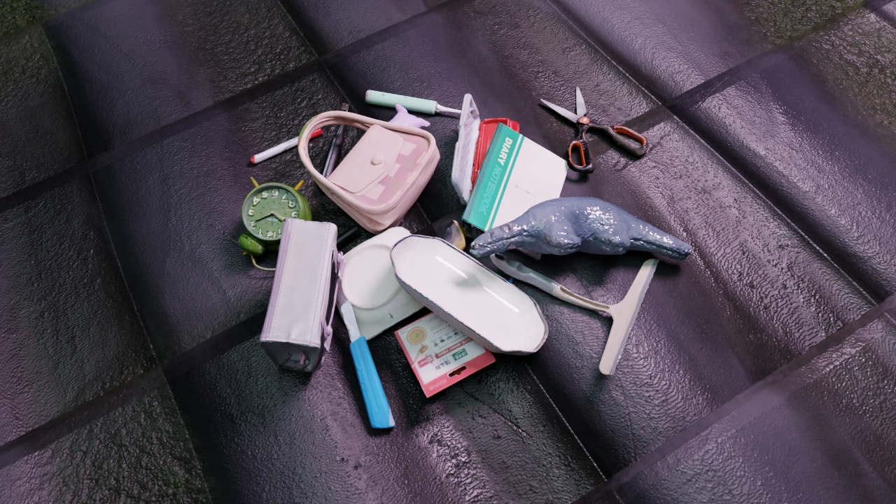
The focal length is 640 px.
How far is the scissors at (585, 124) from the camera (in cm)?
117.8
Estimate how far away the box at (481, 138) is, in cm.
112.8
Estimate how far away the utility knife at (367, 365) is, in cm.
96.7
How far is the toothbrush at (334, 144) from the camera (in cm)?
121.3
